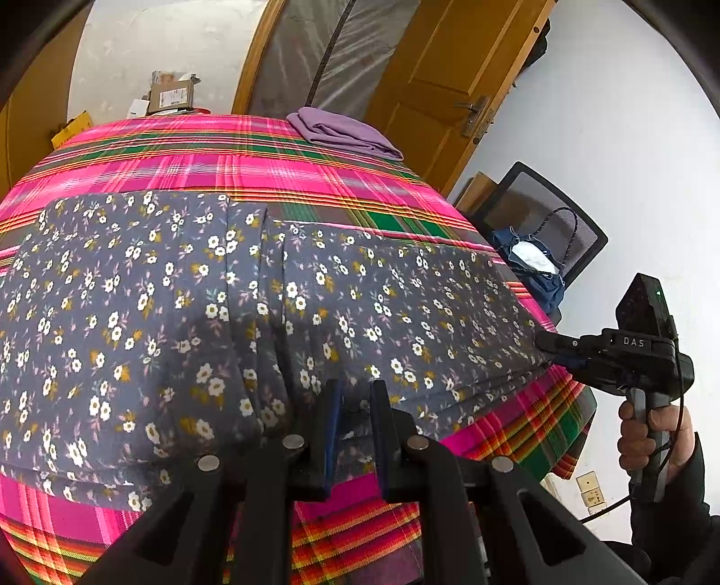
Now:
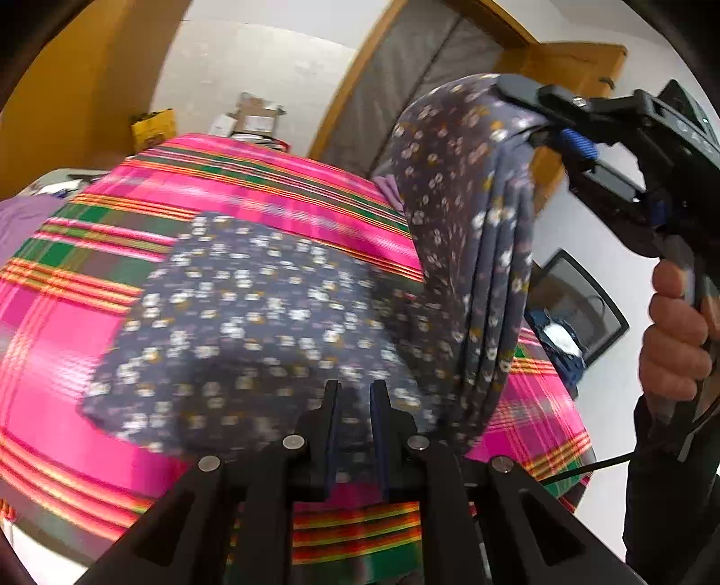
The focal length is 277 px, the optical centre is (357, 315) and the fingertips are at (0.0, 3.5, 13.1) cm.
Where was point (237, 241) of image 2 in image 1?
[71, 221]
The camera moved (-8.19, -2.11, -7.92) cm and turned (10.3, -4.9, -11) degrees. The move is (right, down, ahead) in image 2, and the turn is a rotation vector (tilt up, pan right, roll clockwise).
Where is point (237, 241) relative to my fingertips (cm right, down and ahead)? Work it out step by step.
Same point in image 1: (71, 221)
Lens distortion: too large to triangulate
Depth ≈ 22.0 cm
Right of the camera ≈ -10.5 cm
Down from the camera ≈ -6.5 cm
From the fingertips = (right, down, depth) - fingertips = (-10.5, -6.5, 22.0) - (0.0, 3.5, 13.1) = (-10.5, -10.0, 8.9) cm
Between the fingers? no
